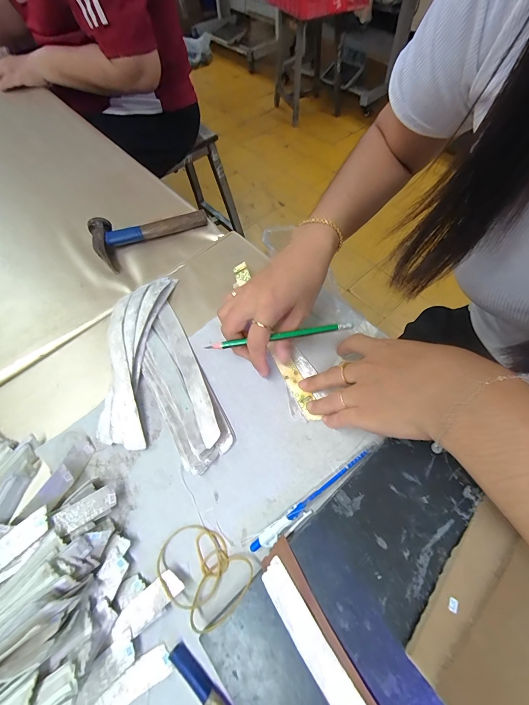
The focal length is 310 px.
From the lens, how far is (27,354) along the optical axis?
14.65 inches

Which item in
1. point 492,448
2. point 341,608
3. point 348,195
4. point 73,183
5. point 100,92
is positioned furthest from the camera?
point 100,92

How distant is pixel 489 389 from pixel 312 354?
193 mm

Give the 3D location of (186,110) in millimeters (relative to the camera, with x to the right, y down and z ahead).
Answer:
(-213, -670, 820)

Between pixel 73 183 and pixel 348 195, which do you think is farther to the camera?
pixel 73 183

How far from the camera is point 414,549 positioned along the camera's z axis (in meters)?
0.236

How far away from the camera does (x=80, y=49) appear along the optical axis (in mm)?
620

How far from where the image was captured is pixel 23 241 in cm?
45.2

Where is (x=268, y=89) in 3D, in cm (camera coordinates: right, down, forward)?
(3.6, -196.0, 216.3)

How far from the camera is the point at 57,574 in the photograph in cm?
23.8

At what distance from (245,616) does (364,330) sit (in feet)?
0.894

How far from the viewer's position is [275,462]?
293mm

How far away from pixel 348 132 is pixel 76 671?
2.349 meters

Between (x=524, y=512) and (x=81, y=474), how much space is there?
32.9 cm

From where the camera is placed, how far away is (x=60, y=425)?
31.9 cm

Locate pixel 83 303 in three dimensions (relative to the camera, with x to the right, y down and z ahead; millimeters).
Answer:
(-228, -64, 399)

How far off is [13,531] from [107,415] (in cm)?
10.3

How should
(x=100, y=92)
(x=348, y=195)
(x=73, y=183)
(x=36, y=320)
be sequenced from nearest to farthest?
1. (x=348, y=195)
2. (x=36, y=320)
3. (x=73, y=183)
4. (x=100, y=92)

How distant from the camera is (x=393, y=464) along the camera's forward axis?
262mm

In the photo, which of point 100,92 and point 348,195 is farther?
point 100,92

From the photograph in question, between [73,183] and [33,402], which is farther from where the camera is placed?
[73,183]

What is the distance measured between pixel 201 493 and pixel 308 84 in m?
2.413

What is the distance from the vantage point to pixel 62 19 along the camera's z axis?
62.0 centimetres
